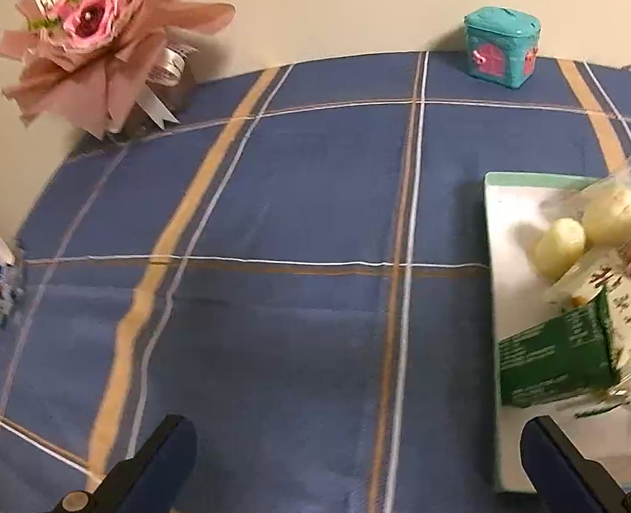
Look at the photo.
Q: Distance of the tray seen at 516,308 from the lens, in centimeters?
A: 23.5 cm
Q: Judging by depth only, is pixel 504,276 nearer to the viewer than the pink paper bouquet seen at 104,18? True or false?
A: true
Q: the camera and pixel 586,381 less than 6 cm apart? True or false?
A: false
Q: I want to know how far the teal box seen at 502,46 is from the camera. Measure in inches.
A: 14.1 in
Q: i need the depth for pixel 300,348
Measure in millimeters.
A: 262 mm
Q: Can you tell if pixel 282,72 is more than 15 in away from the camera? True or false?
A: true
